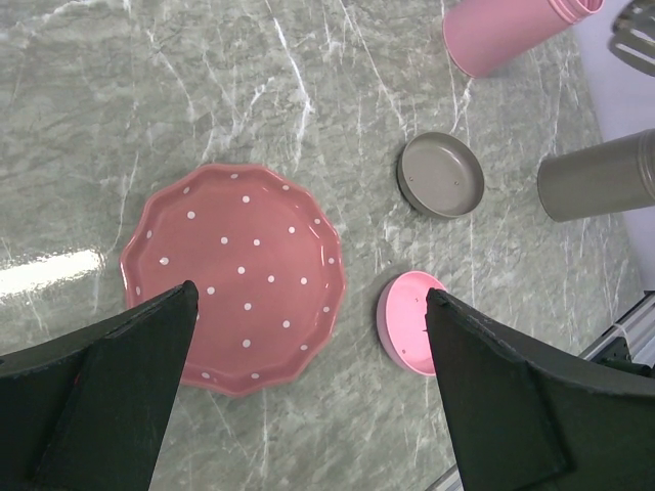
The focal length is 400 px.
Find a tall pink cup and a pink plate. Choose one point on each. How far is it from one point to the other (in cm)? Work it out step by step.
Tall pink cup: at (487, 33), depth ≈ 50.4 cm
Pink plate: at (237, 230), depth ≈ 35.6 cm
Offset across the image ≈ 38.3 cm
Depth offset = 50.4 - 35.6 = 14.8 cm
Distance = sqrt(offset across the image^2 + depth offset^2) = sqrt(38.3^2 + 14.8^2) = 41.1 cm
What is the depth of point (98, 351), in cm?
8.7
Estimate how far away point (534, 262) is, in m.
0.596
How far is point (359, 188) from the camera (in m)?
0.443
